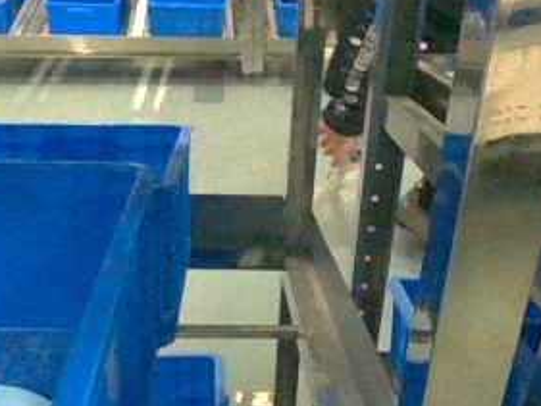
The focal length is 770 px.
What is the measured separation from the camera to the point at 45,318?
2.275 ft

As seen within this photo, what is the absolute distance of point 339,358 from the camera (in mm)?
744

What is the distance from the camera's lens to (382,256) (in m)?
1.069

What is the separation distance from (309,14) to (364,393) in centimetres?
51.2

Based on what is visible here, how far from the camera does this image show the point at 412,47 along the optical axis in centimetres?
97.2

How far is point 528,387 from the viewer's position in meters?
0.443

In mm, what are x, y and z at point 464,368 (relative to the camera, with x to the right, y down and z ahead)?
(86, 74, 344)

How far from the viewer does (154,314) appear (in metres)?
0.585

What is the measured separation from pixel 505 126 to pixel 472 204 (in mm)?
33

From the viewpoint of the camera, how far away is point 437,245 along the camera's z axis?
33.7cm

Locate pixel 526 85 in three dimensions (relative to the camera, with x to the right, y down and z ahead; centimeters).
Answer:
(9.2, -4.2, 28.8)

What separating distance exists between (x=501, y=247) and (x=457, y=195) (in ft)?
0.098

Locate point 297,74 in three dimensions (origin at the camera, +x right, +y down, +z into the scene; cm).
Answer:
(3.2, -16.2, 100.8)

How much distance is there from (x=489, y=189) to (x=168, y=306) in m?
0.398

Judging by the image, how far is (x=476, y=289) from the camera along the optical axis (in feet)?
1.070

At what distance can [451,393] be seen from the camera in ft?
1.145
